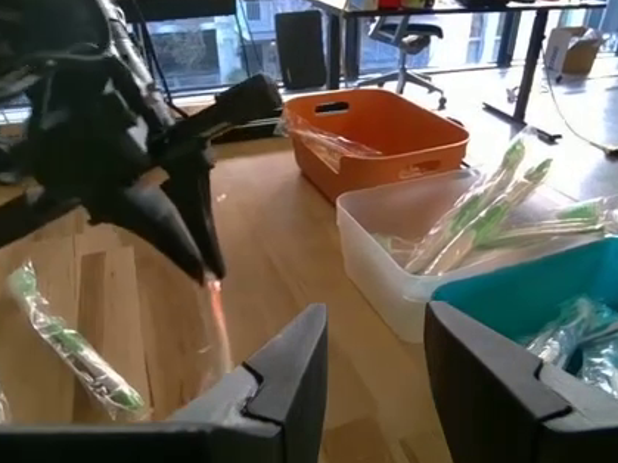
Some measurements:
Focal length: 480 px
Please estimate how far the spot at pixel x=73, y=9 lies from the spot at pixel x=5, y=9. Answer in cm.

2.9 centimetres

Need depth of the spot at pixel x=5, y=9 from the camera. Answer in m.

0.220 metres

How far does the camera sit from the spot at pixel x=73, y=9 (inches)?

9.4 inches

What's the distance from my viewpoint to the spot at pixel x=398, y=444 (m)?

0.268 metres

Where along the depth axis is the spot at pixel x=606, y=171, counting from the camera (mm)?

2448 millimetres

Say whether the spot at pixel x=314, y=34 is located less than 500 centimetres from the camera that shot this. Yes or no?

yes

